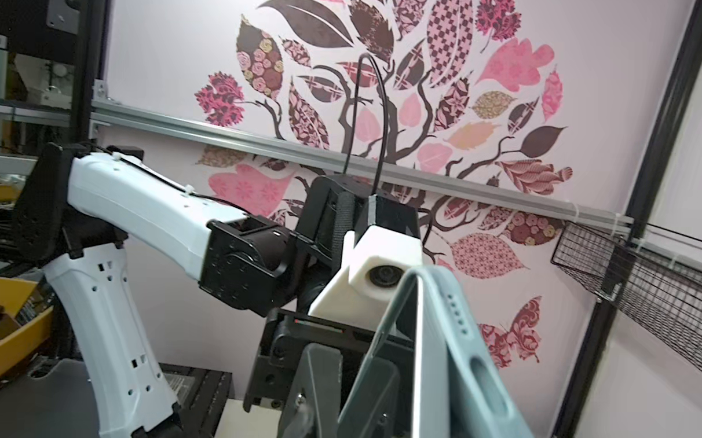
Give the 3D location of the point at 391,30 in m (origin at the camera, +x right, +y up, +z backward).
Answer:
(0.073, 0.308, -0.672)

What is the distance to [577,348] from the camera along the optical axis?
2.750 feet

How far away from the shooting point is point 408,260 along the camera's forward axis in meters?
0.193

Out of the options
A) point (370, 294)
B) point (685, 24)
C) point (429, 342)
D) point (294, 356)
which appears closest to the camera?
point (429, 342)

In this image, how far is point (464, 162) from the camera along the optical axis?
0.731m

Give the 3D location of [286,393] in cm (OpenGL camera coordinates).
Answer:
(-3.9, -10.0, -24.4)

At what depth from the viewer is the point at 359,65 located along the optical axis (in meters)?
0.679

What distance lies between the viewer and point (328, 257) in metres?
0.304

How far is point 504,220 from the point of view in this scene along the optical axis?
2.506 feet

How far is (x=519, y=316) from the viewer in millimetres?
814

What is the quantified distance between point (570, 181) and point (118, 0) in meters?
0.856

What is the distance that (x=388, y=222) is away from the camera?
0.678 ft

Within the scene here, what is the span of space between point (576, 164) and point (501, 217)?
7.04 inches

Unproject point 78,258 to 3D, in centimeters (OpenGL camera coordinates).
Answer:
(-28.0, -3.8, -42.1)

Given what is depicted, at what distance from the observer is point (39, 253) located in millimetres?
416

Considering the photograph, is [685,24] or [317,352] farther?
[685,24]

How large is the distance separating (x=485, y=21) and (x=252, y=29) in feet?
1.335

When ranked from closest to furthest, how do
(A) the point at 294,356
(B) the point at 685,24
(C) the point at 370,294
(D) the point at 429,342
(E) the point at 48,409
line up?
(D) the point at 429,342 → (C) the point at 370,294 → (A) the point at 294,356 → (E) the point at 48,409 → (B) the point at 685,24

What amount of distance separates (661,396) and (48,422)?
0.998m

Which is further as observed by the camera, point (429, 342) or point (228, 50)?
point (228, 50)

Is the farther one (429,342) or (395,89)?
(395,89)

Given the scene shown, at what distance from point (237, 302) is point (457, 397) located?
27.7 centimetres

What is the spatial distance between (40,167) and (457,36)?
2.055 ft
